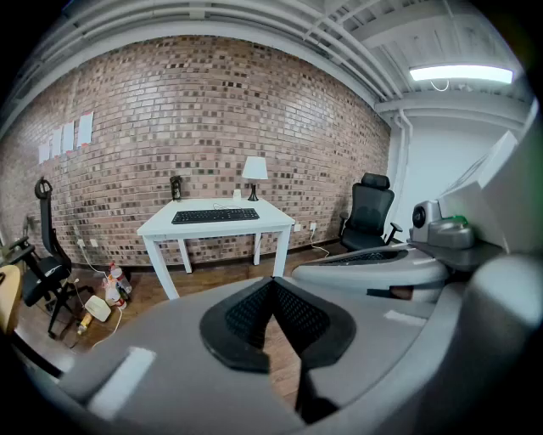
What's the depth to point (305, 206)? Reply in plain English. Looking through the camera, point (305, 206) is about 1.493 metres away.
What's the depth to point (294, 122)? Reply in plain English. Looking through the camera, point (294, 122) is about 1.114 metres away.
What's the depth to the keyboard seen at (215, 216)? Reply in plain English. Looking through the camera, the keyboard seen at (215, 216) is about 0.624 metres away.
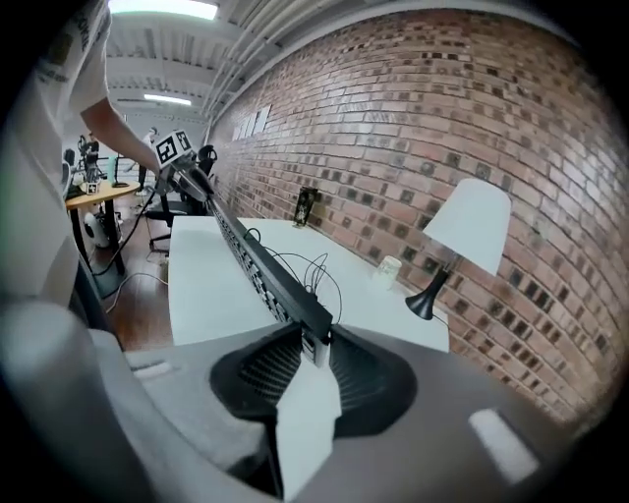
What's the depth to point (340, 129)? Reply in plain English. Looking through the camera, point (340, 129) is about 0.605 metres away.
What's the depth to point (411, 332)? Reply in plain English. Looking through the camera, point (411, 332) is about 0.276 metres away.
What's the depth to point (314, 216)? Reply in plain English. Looking through the camera, point (314, 216) is about 0.769 metres away.
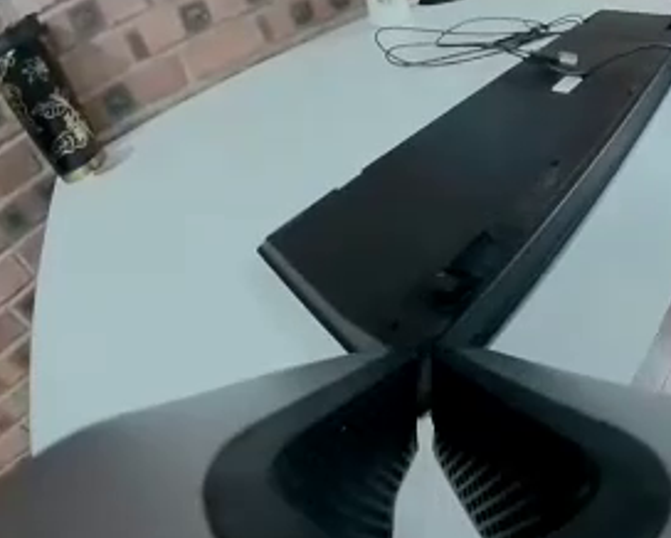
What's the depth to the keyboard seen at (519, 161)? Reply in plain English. Looking through the camera, the keyboard seen at (519, 161) is about 0.167 metres away.
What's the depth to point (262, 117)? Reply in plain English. Looking through the camera, point (262, 117) is about 0.374 metres away.
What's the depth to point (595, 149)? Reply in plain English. Looking through the camera, point (595, 149) is about 0.152 metres away.
